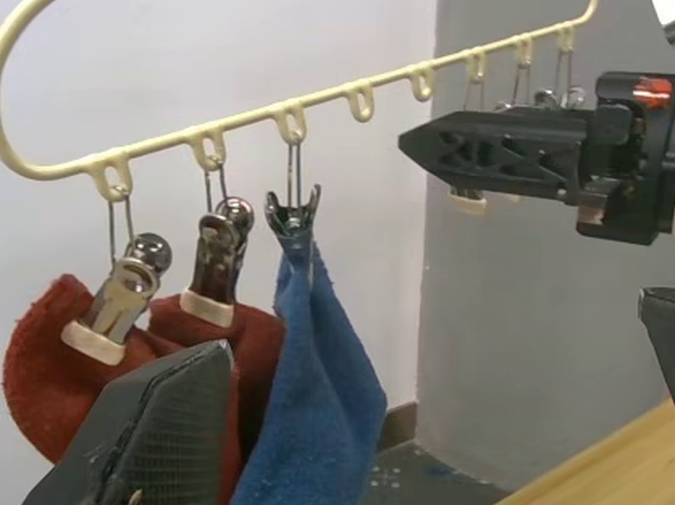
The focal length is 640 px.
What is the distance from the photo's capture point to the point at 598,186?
0.664 ft

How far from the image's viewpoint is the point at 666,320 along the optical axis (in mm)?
95

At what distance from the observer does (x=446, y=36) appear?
96.2 centimetres

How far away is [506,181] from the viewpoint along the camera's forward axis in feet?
0.716

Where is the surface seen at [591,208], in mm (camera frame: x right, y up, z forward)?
(85, 15, 207)

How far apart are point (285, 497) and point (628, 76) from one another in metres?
0.190

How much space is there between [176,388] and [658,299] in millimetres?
75

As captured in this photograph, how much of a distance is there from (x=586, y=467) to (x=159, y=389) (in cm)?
39.3

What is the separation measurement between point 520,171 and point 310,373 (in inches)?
4.04

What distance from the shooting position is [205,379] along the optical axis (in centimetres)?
9.7

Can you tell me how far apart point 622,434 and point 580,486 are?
69mm

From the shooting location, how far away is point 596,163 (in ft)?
0.663

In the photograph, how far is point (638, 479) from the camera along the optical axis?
1.275 ft

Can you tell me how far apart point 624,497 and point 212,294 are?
303mm

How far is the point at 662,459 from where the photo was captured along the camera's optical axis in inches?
16.01

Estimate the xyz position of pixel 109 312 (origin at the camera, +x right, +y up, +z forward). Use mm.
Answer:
(-68, -18, 195)

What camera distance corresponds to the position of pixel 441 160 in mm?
230

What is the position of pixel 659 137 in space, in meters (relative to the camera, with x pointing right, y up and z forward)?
(0.102, 0.037, 0.196)
